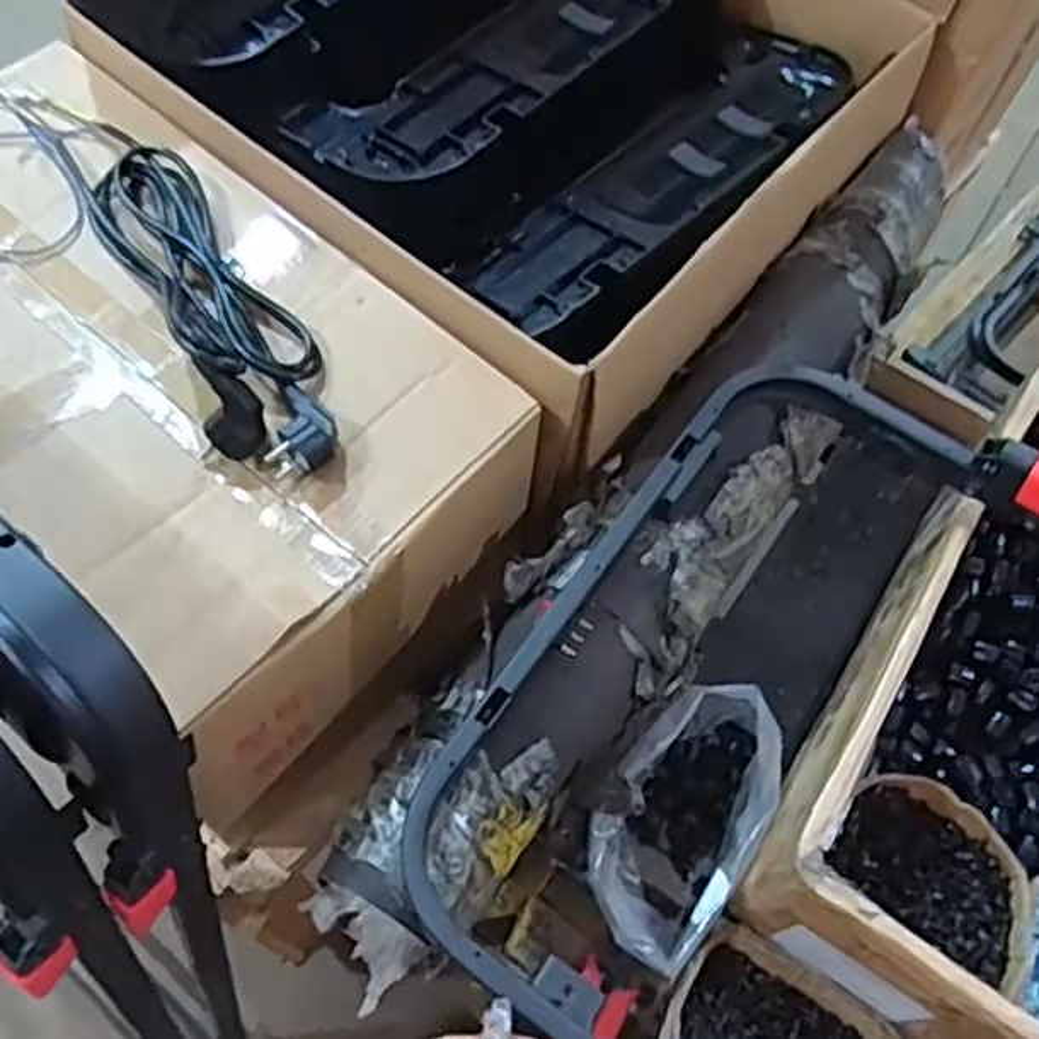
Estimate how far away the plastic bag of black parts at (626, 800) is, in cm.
74.3
